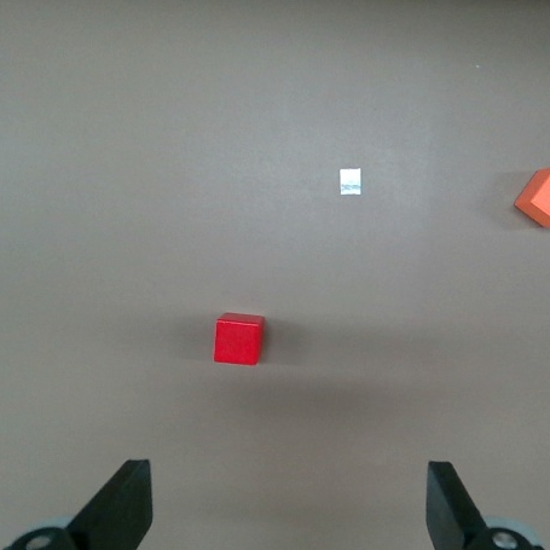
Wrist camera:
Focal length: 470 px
<question>How far must I push the gripper forward so the fingertips line up with the red block @ (x=237, y=331) (centimeters)?</question>
<answer>36.2</answer>
<question>Q: lateral offset of the red block @ (x=237, y=331) from the end effector's fingertips. [centimeters] Use signs: + is right.</question>
<answer>-8.3</answer>
